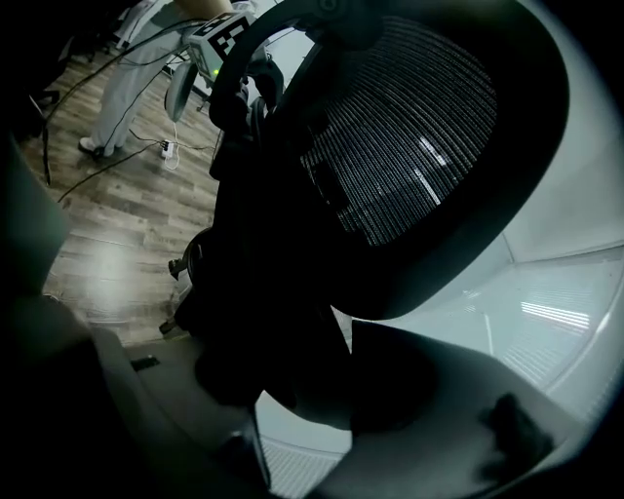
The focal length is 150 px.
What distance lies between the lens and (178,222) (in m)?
0.835

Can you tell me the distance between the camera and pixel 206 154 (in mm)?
1328

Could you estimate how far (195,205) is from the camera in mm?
1016

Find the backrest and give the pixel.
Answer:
[410, 128]

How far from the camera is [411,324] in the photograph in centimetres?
100.4

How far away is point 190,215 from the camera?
945 millimetres

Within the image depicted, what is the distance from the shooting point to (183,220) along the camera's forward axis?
0.878m

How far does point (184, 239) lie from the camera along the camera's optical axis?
2.758 feet

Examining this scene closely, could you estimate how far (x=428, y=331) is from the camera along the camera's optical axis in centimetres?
77.8

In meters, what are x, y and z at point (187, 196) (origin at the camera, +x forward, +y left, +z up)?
(0.968, 1.058, 0.440)
